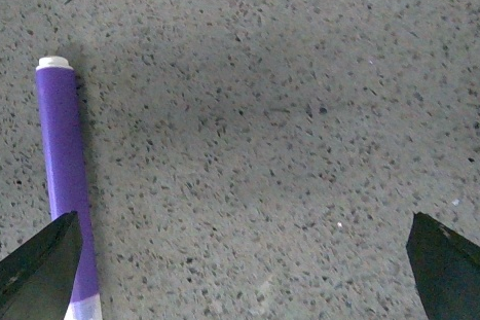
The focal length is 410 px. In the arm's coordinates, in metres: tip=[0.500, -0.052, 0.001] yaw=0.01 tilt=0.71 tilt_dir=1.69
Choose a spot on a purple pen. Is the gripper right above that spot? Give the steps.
Purple pen: at (67, 179)
Going straight down, the gripper lands at: (237, 225)
Offset right in the image ≈ -0.067 m
Offset up in the image ≈ 0.017 m
Image right, in the arm's axes = (cos(yaw), sin(yaw)) = (cos(0.01), sin(0.01)) = (1.000, 0.010)
Image up, in the arm's axes = (-sin(yaw), cos(yaw)) = (-0.010, 1.000)
Move = offset right * image right + offset up * image up = -0.067 * (1.000, 0.010) + 0.017 * (-0.010, 1.000) = (-0.067, 0.016) m
Goal = tip + move = (0.500, -0.052) + (-0.067, 0.016) = (0.433, -0.036) m
Distance to move = sqrt((-0.067)^2 + 0.016^2) = 0.069 m
Lined up (within 0.02 m)? 0.069 >= 0.02, so no
